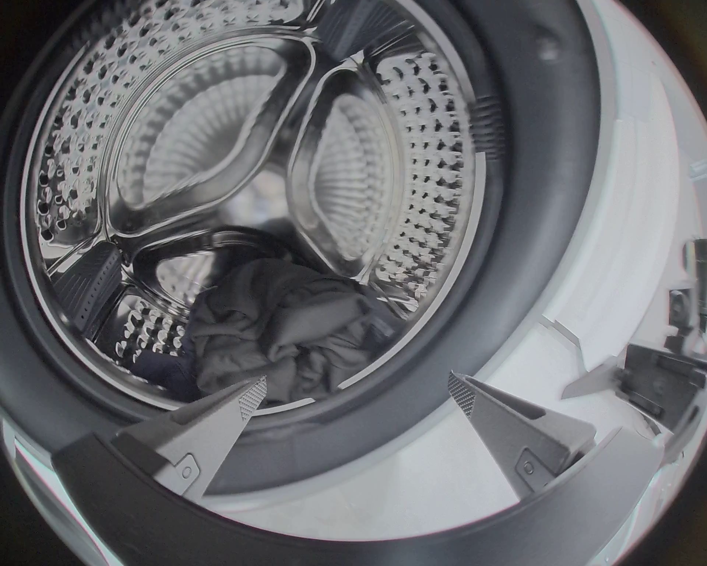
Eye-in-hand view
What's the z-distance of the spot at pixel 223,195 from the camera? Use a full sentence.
The camera sees the spot at pixel 223,195 at a depth of 20.4 cm.
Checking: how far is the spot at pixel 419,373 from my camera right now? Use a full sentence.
The distance between the lens and the spot at pixel 419,373 is 16.6 cm.
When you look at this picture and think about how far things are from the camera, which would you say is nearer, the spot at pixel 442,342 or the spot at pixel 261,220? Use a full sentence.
Of the spot at pixel 442,342 and the spot at pixel 261,220, the one in front from the camera's view is the spot at pixel 442,342.
